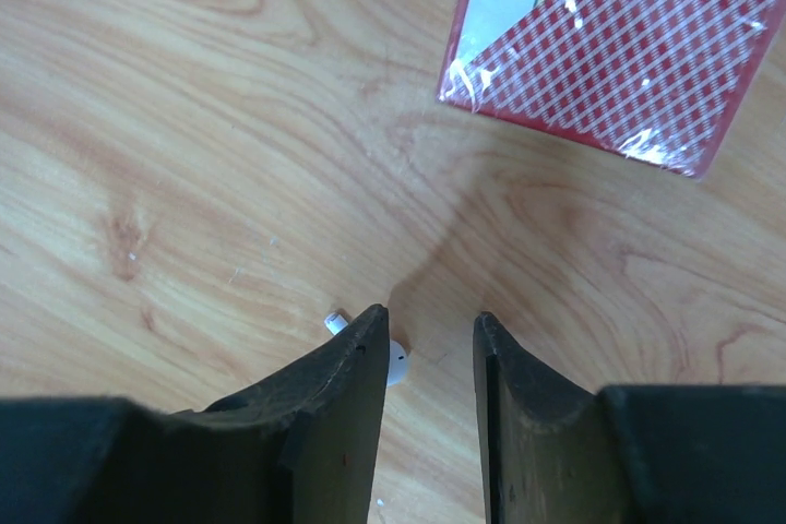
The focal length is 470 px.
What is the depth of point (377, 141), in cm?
13.8
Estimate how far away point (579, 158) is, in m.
0.128
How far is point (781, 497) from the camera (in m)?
0.029
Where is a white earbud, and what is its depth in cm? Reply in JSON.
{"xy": [397, 361], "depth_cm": 16.4}
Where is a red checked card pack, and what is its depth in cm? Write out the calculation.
Location: (614, 66)
Endpoints: (439, 89), (747, 89)
Apparent span = 747 - 439 = 308 px
Physical span ≈ 6.6 cm
Depth = focal length × physical span / apparent span = 470 × 6.6 / 308 = 10.1 cm
